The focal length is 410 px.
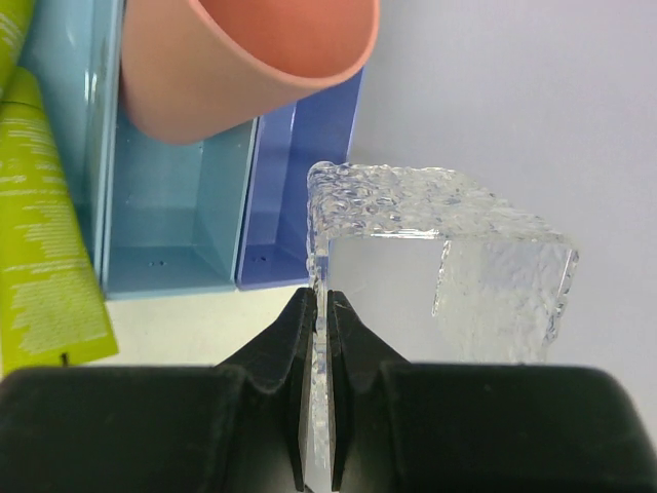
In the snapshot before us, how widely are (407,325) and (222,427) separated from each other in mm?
354

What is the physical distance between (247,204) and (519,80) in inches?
8.34

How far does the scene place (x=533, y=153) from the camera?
0.281 metres

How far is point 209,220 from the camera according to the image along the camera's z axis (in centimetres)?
26.8

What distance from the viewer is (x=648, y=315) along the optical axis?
0.771 ft

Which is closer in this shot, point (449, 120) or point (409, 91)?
point (449, 120)

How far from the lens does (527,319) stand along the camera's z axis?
0.150m

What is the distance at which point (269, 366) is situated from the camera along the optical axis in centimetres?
7.6

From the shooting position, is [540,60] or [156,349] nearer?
[540,60]

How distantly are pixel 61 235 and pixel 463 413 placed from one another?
0.689ft

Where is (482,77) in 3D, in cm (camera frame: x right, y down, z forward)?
(12.0, -12.8, 30.7)

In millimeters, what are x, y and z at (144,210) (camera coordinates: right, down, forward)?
(-124, -24, 273)

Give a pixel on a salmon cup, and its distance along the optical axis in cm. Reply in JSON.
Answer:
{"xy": [237, 62], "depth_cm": 12.6}

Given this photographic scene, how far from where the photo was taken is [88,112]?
0.233 meters

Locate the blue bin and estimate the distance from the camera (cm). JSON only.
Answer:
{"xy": [176, 227], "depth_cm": 28.7}

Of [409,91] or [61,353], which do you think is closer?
[61,353]

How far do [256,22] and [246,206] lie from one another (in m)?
0.098

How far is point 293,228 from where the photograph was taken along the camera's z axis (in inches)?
12.43

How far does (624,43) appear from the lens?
23.7cm
